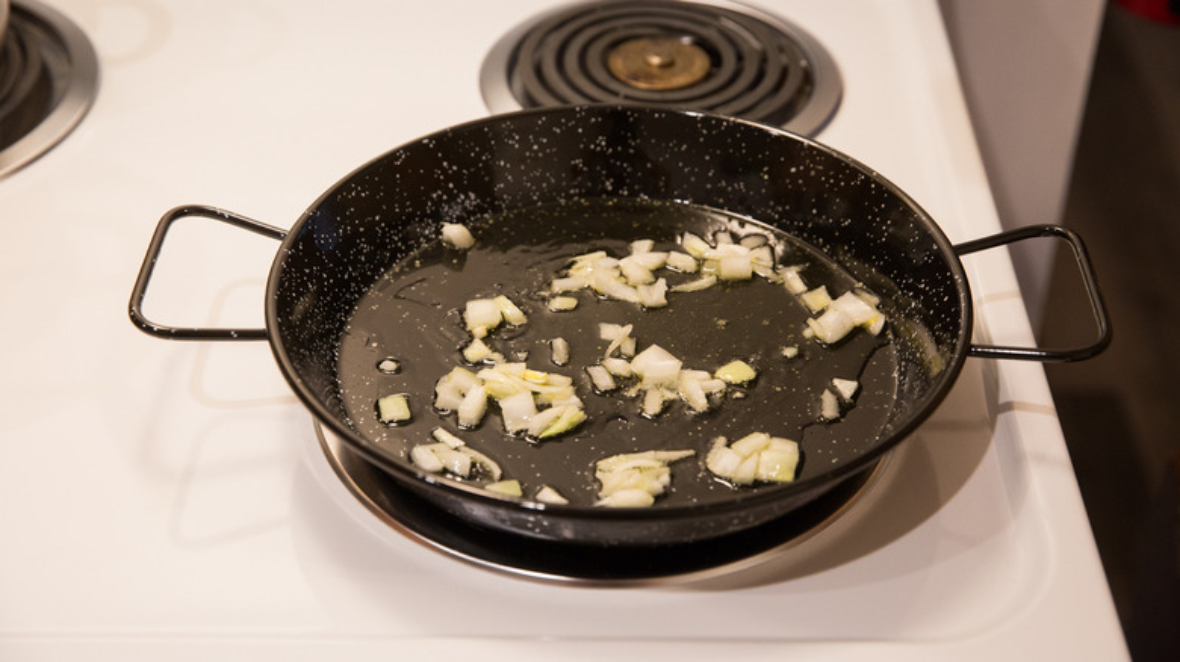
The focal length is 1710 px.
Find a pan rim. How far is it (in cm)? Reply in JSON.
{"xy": [658, 510], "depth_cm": 63.2}
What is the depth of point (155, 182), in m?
0.889
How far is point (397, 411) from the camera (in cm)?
73.9
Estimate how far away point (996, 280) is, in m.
0.817
